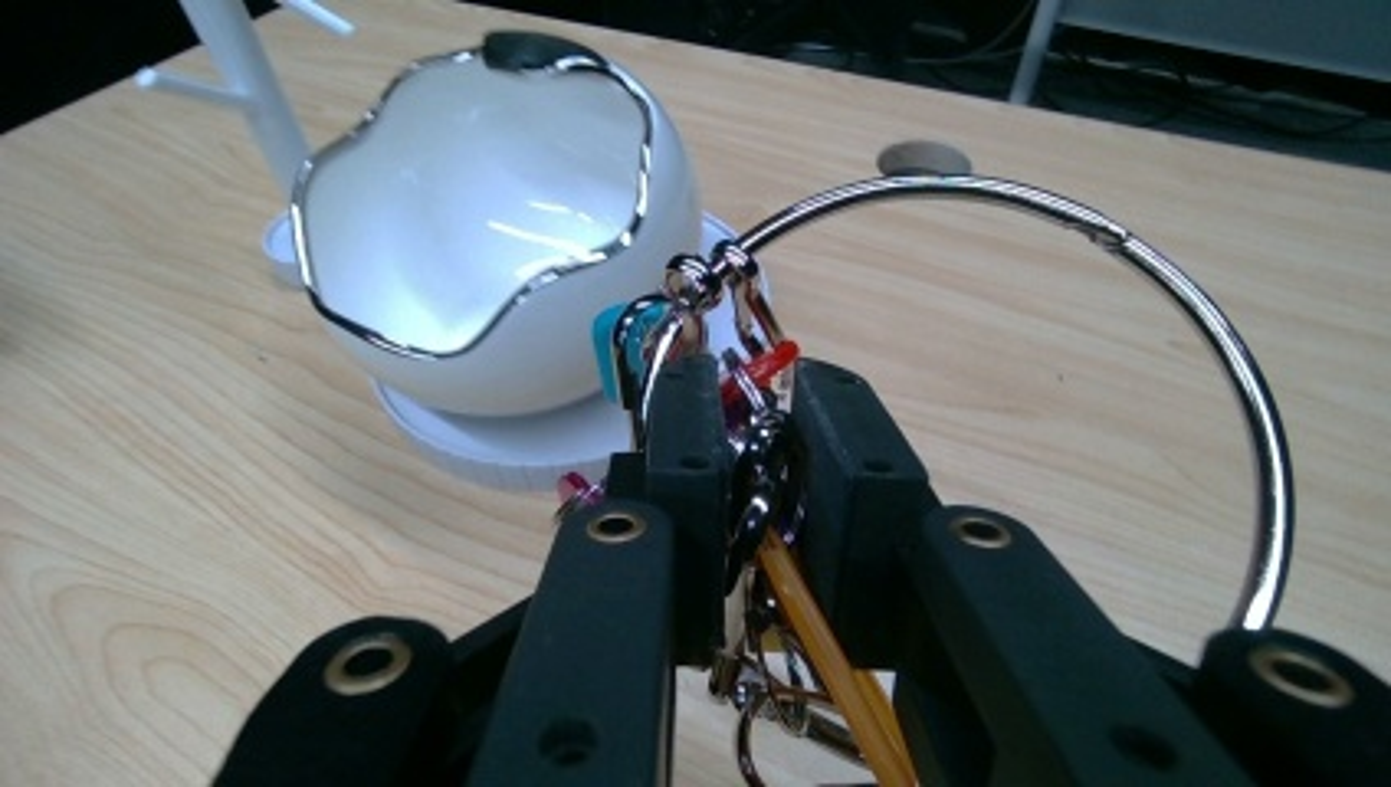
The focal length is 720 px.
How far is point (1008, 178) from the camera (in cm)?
37.3
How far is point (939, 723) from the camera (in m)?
0.068
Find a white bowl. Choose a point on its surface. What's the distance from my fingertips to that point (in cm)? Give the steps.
Where the fingertips would meet: at (750, 434), depth ~ 11.2 cm
White bowl: at (493, 214), depth ~ 29.7 cm
Forward = object depth - fingertip depth = 29.7 - 11.2 = 18.5 cm
Right of the fingertips ~ -9.2 cm
Down from the fingertips ~ -8.1 cm
Distance = sqrt(forward**2 + right**2 + down**2) = sqrt(18.5**2 + (-9.2)**2 + (-8.1)**2) = 22.2 cm
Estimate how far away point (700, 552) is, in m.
0.079
